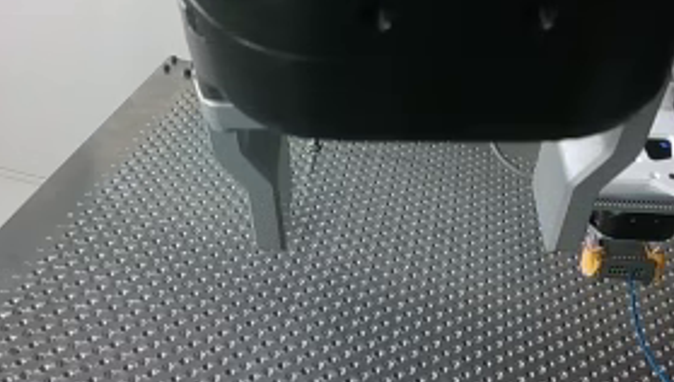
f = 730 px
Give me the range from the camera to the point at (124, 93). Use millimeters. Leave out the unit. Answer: 1689
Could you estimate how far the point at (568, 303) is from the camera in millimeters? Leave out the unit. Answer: 761
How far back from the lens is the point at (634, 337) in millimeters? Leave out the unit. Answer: 734
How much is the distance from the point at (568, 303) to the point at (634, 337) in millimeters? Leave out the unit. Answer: 71
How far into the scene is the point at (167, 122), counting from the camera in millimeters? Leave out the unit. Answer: 934
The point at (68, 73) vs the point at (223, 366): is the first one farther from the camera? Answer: yes
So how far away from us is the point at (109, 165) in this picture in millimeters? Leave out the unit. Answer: 836
